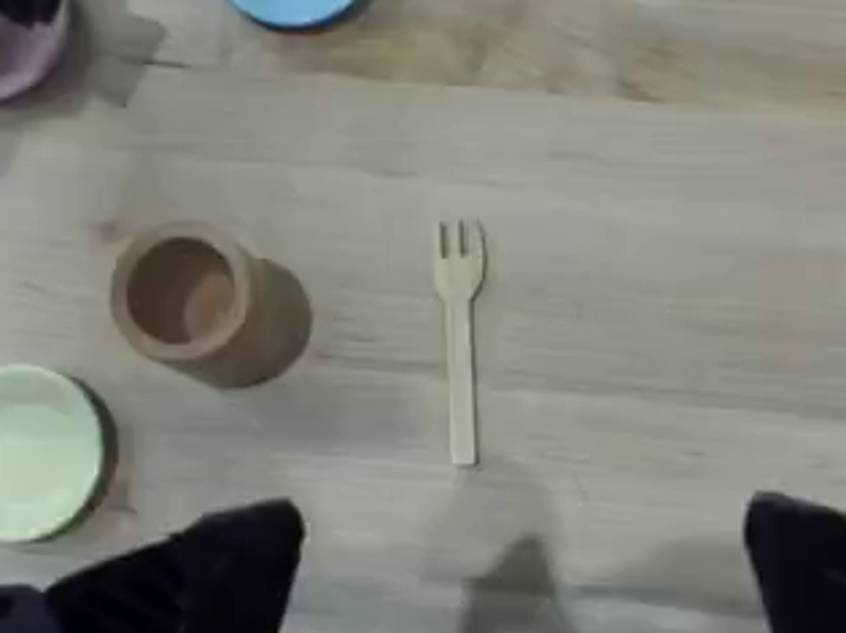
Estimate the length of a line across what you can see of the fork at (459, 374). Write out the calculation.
True span ≈ 11.0 cm
Edges: (459, 222), (459, 464)
Apparent span = 464 - 222 = 242 px
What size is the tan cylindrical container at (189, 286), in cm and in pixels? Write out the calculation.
True span ≈ 8.0 cm
Edges: (118, 262), (296, 351)
Apparent span = sqrt((296 - 118)^2 + (351 - 262)^2) = 199 px
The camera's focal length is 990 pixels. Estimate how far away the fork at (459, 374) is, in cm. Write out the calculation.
Depth = focal length * true span / apparent span = 990 * 11.0 / 242 = 45.0 cm
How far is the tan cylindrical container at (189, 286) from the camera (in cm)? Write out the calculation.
Depth = focal length * true span / apparent span = 990 * 8.0 / 199 = 39.8 cm
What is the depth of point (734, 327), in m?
0.432
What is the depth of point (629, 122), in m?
0.445
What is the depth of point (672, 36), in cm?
44.9
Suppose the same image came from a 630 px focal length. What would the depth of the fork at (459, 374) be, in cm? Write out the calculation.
Depth = focal length * true span / apparent span = 630 * 11.0 / 242 = 28.6 cm
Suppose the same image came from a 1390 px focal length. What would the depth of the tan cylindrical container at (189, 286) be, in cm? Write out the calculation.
Depth = focal length * true span / apparent span = 1390 * 8.0 / 199 = 55.9 cm
